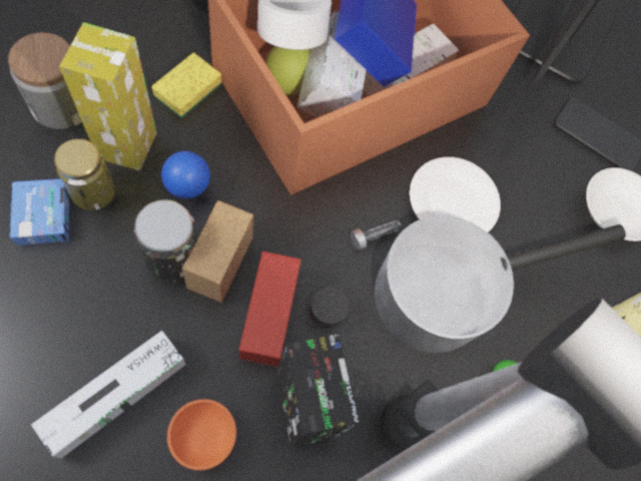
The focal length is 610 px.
I need to know: is the bolt at column 373, row 233 nearer the camera than the jar at column 165, row 238 is? True or false? Answer: False.
Compared with the point at column 312, row 342, is the block at column 269, row 309 closer to the camera? True or false? Answer: False.
What's the depth of the box at column 379, row 36 in this frame? Answer: About 80.7 centimetres.
Is the point at column 520, row 201 further away from the camera than the point at column 293, row 274? True or false? Answer: True.
Which sits closer to the camera, the point at column 509, row 38 or the point at column 540, row 423, in this frame? Answer: The point at column 540, row 423.
Of the point at column 200, row 242 and the point at column 562, row 5, which has the smaller depth? Answer: The point at column 200, row 242.
